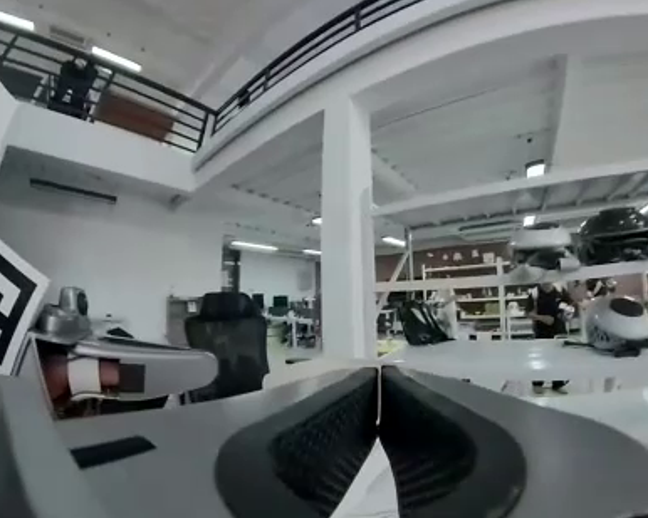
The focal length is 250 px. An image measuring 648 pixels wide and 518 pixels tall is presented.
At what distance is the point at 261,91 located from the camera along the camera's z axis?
283.5cm

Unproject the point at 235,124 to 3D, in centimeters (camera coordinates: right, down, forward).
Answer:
(-88.4, -125.6, 226.9)

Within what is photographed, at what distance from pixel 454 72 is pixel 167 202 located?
443.2 centimetres

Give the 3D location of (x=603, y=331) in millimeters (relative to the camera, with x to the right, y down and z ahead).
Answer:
(1188, 350, 679)

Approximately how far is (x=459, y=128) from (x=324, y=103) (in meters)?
1.320

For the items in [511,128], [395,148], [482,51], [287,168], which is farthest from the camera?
[287,168]

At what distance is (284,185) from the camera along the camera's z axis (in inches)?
138.23

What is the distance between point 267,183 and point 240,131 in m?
1.181

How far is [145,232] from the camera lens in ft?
12.291

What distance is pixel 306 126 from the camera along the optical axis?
180.4cm

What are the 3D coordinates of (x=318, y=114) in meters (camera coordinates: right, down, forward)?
(-0.074, -1.014, 1.660)

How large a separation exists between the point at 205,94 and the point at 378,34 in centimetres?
458.6

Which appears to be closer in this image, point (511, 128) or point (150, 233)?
point (511, 128)

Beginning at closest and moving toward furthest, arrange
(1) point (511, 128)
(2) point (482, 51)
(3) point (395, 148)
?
(2) point (482, 51)
(1) point (511, 128)
(3) point (395, 148)

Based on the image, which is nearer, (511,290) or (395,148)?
(395,148)

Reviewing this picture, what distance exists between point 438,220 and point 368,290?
0.688 m

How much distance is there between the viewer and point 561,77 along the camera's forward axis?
3.204ft

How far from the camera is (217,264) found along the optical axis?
15.246ft

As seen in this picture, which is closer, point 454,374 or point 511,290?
point 454,374

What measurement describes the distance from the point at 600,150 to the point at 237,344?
394.2 cm

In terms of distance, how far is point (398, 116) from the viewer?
1919 millimetres

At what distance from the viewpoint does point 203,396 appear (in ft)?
4.192

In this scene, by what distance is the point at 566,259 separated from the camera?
0.672m
